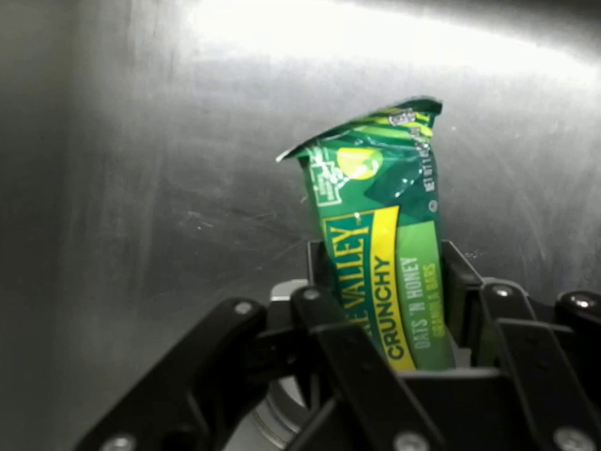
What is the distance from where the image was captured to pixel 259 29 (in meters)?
0.27

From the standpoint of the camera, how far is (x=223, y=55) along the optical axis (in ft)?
0.89

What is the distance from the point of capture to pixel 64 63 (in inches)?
9.62

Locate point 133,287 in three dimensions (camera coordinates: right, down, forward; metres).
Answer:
(-0.111, 0.041, 0.304)

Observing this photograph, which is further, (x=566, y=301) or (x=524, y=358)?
(x=566, y=301)

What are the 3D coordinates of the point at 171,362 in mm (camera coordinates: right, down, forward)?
(-28, 29, 99)

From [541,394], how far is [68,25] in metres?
0.27

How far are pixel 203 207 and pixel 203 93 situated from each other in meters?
0.07

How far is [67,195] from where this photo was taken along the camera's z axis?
0.915 ft

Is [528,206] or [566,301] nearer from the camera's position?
[566,301]

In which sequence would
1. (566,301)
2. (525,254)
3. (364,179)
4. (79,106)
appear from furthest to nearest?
(525,254) > (79,106) > (364,179) > (566,301)

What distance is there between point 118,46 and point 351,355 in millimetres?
251

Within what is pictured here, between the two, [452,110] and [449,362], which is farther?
[452,110]

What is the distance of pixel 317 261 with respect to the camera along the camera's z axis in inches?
6.04

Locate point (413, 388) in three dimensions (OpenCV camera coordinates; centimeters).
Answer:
(2.2, 3.2, 9.1)

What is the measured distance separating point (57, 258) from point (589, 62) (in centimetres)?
33.2

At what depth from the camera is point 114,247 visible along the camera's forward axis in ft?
0.98

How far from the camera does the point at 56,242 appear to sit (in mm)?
272

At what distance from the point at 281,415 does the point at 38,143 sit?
0.755ft

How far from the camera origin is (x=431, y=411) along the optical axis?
86mm

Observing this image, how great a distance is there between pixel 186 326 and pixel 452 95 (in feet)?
0.74

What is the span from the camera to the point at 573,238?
0.926 ft

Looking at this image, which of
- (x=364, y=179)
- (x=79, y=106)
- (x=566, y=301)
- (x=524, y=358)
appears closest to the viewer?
(x=524, y=358)
